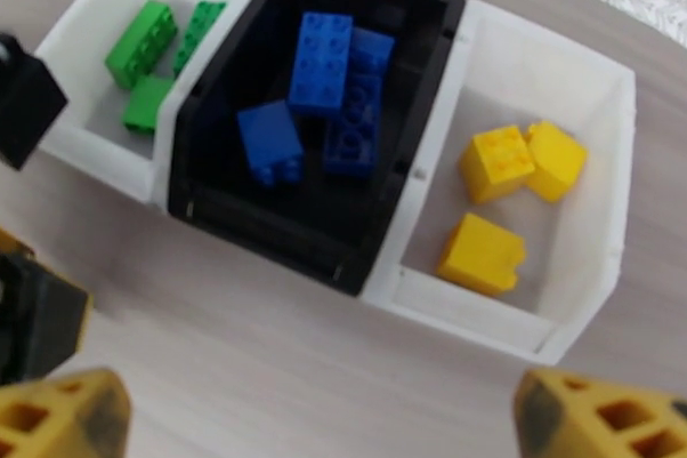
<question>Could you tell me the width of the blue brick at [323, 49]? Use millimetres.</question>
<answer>about 30mm</answer>
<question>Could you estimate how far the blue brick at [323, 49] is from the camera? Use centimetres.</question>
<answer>about 28.8cm</answer>
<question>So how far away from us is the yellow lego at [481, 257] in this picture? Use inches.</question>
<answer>about 9.9in</answer>
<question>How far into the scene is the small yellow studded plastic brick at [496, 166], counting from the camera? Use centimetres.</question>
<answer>about 26.4cm</answer>
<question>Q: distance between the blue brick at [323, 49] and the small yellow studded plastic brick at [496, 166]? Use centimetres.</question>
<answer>about 12.5cm</answer>
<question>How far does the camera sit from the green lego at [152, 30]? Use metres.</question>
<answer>about 0.322m</answer>
